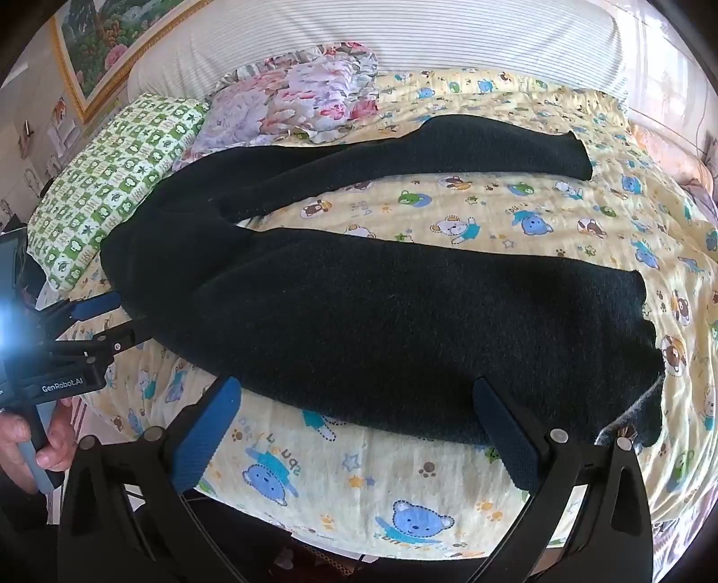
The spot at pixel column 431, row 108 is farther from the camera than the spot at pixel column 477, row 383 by 24.7cm.
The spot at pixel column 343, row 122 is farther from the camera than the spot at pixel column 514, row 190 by 19.6cm.
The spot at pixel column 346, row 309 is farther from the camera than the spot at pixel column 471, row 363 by 3.6cm.
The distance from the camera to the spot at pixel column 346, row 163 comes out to 24.5cm.
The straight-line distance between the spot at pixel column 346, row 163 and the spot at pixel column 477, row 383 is 22.6cm.
